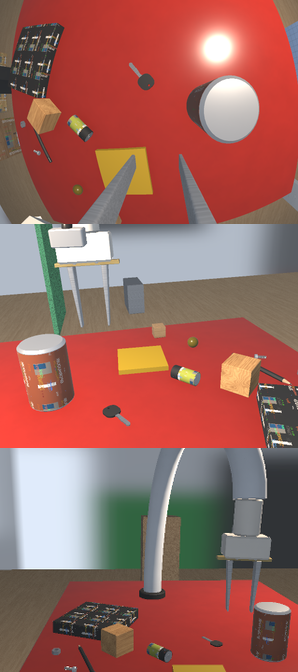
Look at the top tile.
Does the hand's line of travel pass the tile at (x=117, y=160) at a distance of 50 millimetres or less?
nope
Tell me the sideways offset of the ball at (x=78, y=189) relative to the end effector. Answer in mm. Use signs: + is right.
-185
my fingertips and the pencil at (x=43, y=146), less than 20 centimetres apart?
nope
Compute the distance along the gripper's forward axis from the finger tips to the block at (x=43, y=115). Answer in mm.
69
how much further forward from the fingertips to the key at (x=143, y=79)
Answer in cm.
11.4
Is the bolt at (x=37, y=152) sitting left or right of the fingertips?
left
